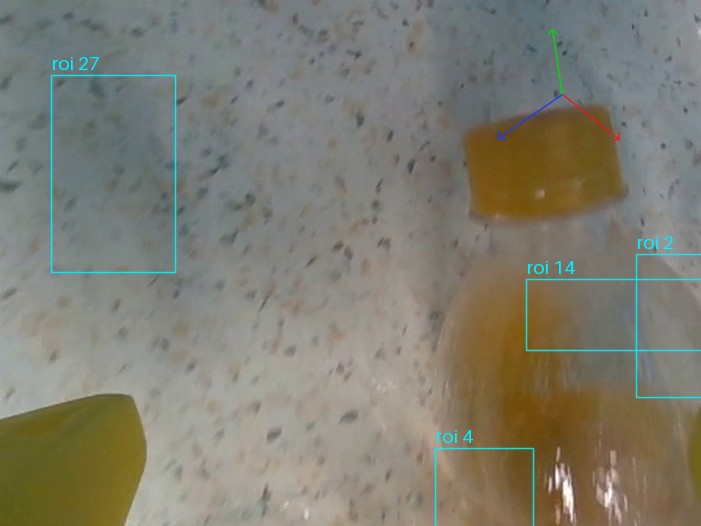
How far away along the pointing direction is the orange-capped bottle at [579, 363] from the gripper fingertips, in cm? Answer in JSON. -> {"answer_cm": 2.1}
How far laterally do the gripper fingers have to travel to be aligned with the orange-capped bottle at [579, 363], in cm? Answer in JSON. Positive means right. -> {"right_cm": 3.1}
